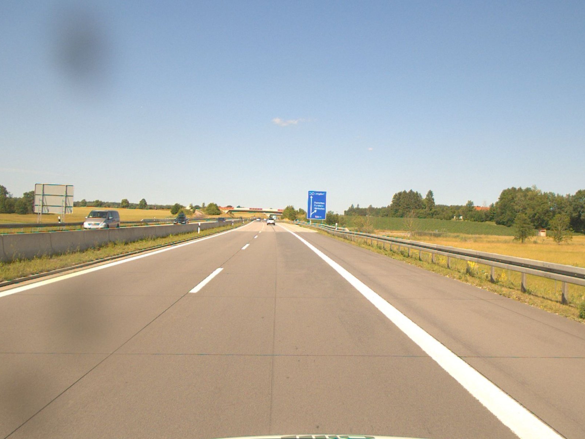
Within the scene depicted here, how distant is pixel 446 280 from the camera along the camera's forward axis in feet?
49.7

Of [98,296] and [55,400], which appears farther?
[98,296]

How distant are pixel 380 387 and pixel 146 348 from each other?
295cm

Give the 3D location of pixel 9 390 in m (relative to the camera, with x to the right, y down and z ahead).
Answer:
(-2.49, 1.44, 5.22)

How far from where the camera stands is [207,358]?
6.55 m

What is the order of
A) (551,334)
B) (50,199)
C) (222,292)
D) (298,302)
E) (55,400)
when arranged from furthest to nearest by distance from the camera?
1. (50,199)
2. (222,292)
3. (298,302)
4. (551,334)
5. (55,400)

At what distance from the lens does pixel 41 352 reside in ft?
21.9

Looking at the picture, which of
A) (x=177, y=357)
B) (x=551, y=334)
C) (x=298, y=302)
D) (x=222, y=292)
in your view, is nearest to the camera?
(x=177, y=357)

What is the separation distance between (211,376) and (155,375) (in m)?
0.55

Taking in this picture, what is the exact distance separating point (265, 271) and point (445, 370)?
448 inches

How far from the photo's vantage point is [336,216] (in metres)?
53.7

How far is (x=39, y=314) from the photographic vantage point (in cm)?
935

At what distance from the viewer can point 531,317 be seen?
9478 millimetres

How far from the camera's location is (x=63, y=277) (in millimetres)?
15410

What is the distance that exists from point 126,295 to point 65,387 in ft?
20.8

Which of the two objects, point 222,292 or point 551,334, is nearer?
point 551,334

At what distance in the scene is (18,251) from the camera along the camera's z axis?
17.4m

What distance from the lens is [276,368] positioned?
6083 millimetres

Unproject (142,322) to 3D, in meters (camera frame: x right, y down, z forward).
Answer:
(-2.19, 1.44, 8.66)

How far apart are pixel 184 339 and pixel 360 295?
5.22 m

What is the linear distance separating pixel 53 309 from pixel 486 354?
685cm

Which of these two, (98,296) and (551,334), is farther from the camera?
(98,296)

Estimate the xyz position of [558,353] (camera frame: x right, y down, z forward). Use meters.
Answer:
(3.09, 1.48, 6.85)
